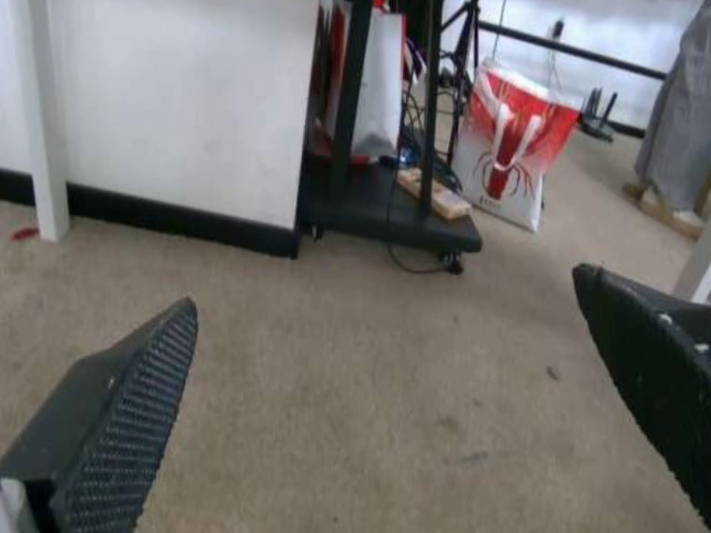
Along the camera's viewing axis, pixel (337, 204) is 96.4 cm out.
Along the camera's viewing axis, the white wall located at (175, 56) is 76.2 cm out.
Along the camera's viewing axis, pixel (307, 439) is 59.7 cm out.
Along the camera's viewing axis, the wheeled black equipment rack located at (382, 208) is 99.9 cm out.
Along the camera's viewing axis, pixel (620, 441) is 73.8 cm out.
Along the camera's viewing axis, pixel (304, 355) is 71.5 cm out.
